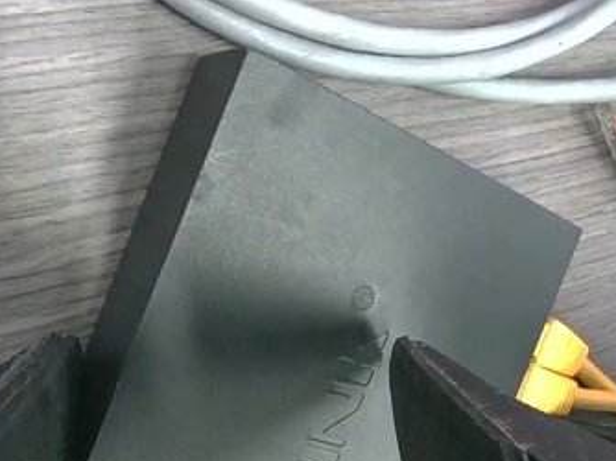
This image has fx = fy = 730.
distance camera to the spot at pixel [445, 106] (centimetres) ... 18.8
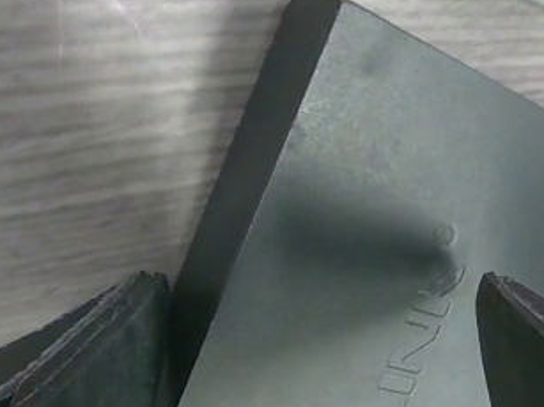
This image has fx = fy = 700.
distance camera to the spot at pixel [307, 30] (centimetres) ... 13.7
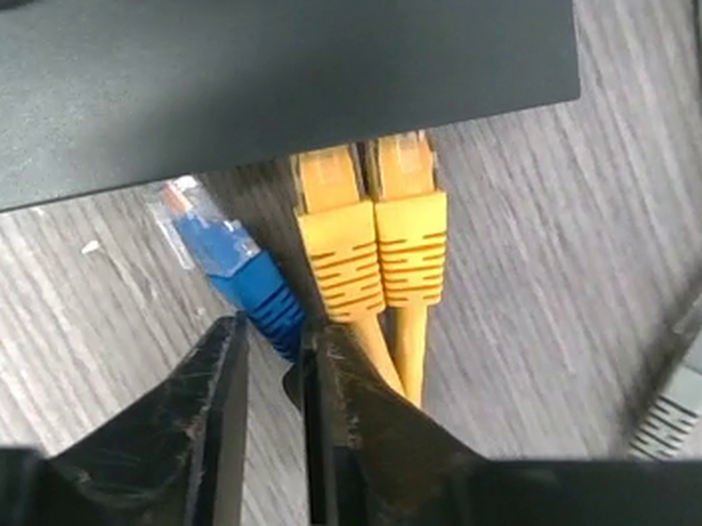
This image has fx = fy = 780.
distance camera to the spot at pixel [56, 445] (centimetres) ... 15.6
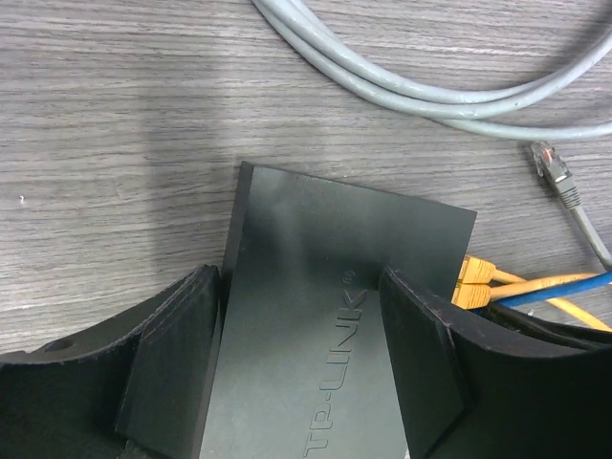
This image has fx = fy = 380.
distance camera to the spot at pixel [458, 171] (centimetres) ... 18.2
